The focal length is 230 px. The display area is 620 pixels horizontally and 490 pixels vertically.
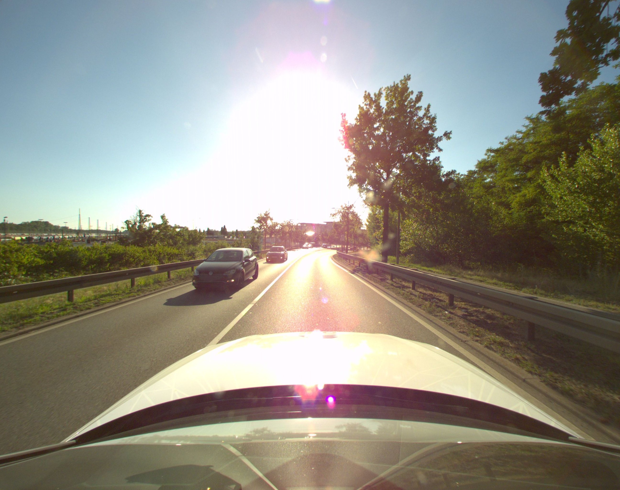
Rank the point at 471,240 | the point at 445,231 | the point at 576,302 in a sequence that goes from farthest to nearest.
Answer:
the point at 445,231 → the point at 471,240 → the point at 576,302

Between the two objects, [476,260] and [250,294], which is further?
[476,260]

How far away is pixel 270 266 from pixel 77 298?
1170 cm

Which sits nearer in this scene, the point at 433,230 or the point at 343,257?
the point at 433,230

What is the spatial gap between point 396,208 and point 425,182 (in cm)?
183

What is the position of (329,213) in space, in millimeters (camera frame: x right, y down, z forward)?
(1575, -3055, 23624)

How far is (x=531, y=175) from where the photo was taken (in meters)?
14.7

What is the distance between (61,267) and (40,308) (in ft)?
18.9

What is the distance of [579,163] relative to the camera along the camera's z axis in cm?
968

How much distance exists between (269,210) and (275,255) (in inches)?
639

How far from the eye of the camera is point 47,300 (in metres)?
6.08

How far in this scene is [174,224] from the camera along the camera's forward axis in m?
21.6

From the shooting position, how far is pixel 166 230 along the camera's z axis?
19.2 m

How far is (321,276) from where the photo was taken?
36.7 feet

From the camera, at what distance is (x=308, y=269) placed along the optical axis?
1482 cm

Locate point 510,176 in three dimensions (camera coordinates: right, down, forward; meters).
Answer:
(14.28, -4.78, 16.89)

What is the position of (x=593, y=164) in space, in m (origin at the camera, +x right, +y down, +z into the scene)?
(11.28, -3.17, 9.36)

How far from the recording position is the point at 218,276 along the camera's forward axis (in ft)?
28.1

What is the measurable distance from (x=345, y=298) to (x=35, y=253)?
463 inches

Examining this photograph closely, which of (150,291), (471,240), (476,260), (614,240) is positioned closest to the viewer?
(150,291)

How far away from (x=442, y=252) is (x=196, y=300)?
50.2 feet

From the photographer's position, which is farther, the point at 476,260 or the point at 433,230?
the point at 433,230

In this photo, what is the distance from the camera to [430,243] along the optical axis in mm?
16877
